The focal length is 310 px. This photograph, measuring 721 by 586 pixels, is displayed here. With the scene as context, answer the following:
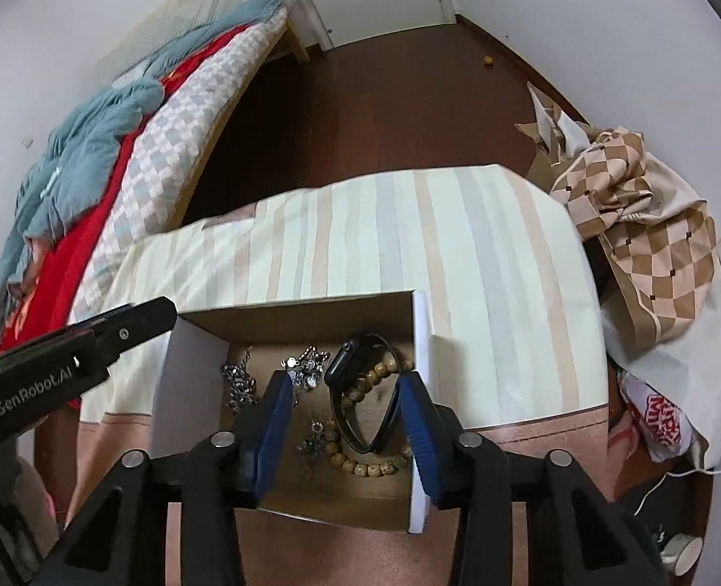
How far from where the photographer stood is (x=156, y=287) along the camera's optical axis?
323 millimetres

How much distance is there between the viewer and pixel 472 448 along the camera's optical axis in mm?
72

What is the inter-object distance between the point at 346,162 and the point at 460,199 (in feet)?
2.80

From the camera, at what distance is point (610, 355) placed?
1.599 ft

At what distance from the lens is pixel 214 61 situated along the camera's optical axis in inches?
30.34

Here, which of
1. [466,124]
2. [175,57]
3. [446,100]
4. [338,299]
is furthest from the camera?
[175,57]

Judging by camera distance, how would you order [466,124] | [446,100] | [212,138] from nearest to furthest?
[212,138]
[466,124]
[446,100]

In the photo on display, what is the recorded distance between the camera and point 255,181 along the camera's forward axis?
1.11 meters

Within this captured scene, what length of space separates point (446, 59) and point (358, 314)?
1.62m

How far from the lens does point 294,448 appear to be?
206 millimetres

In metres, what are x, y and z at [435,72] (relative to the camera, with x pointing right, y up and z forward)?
(0.358, 1.013, 1.153)

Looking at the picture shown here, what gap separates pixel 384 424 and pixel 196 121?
0.74 m

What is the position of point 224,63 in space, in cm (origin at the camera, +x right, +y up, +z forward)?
(-43.5, 75.9, 74.9)

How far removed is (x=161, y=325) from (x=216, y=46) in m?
1.37

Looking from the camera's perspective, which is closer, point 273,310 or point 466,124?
point 273,310

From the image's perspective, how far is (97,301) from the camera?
0.36 m

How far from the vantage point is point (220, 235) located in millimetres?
323

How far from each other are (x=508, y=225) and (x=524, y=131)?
0.59 m

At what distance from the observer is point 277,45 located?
1.55 m

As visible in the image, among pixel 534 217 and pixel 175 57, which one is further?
pixel 175 57

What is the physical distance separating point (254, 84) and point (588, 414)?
227.1 cm

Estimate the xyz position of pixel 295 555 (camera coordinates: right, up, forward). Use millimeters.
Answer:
(-46, -193, 167)

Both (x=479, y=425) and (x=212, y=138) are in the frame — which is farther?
(x=212, y=138)
